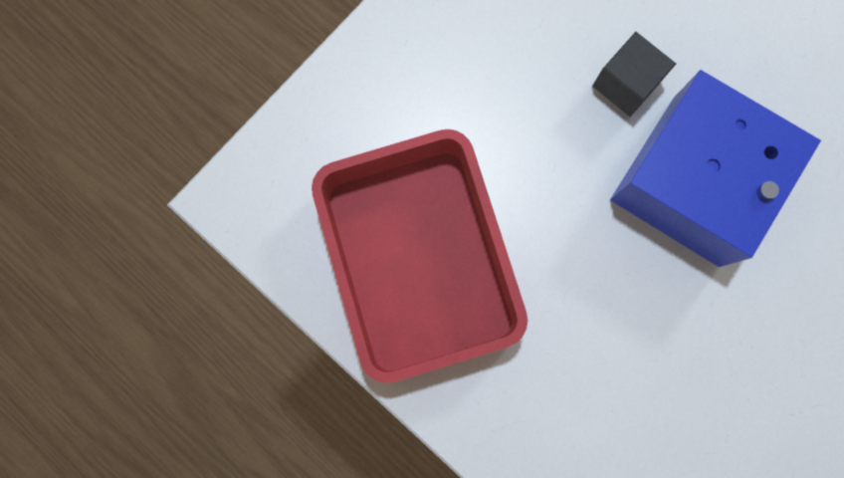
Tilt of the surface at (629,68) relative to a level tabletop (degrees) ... 0°
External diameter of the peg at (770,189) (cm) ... 1.2cm
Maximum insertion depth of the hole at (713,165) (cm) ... 0.4cm
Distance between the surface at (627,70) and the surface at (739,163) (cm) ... 10.9cm
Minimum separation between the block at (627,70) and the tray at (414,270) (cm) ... 11.8cm
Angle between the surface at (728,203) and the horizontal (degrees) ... 0°
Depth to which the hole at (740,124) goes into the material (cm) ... 0.3cm
